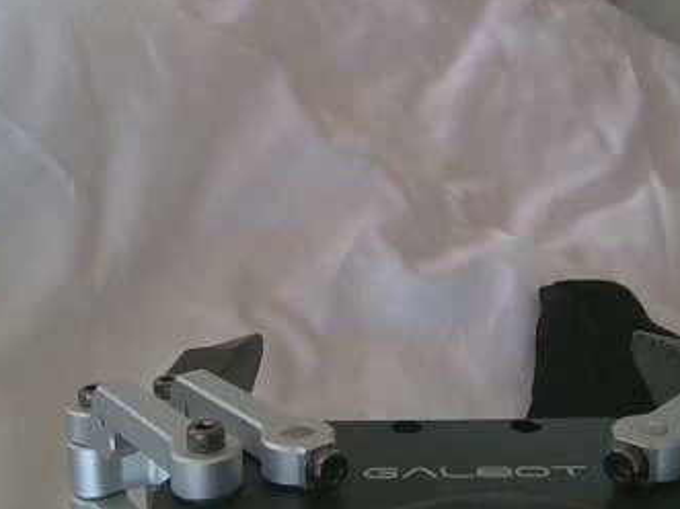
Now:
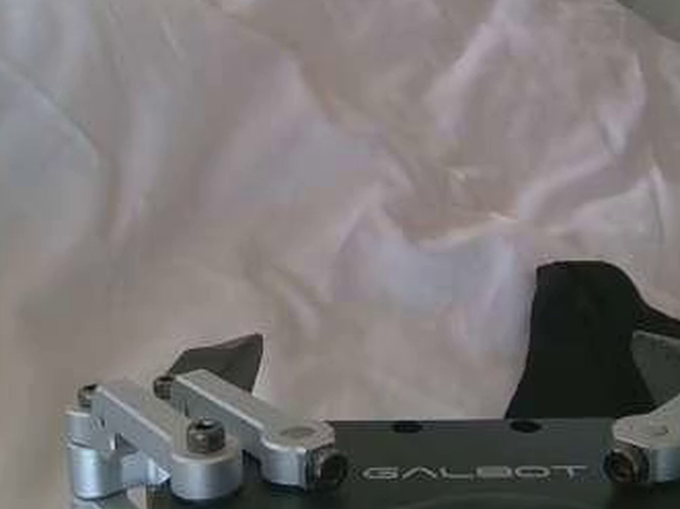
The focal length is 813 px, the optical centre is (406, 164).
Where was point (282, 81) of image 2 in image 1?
[271, 97]
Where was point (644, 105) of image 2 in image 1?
[639, 109]
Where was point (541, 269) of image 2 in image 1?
[543, 291]
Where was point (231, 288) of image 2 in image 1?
[221, 325]
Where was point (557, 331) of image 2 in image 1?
[564, 357]
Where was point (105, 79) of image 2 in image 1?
[84, 103]
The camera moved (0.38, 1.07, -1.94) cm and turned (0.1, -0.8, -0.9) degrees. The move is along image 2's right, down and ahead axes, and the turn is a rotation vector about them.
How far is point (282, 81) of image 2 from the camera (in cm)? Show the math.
Match in image 1: (271, 97)
Lens distortion: small
Corrected for the turn = (271, 97) rotated by (-0.1, 0.8, 0.9) degrees = (284, 97)
Parallax in y = 97 - 81 = 16 px
Pixels from centre = 97 - 164 = -67 px
Depth = (focal length * move down - pixels from centre * move ahead) / parallax = (813 * 1.07 - (-67) * (-1.94)) / 16 = (869.91 - 129.98) / 16 = 739.93 / 16 = 46.2 cm
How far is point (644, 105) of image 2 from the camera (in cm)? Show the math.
Match in image 1: (639, 109)
Lens distortion: small
Corrected for the turn = (639, 109) rotated by (-0.1, 0.8, 0.9) degrees = (652, 114)
Parallax in y = 114 - 105 = 9 px, too small to triangulate
Depth by eye: about 93.8 cm
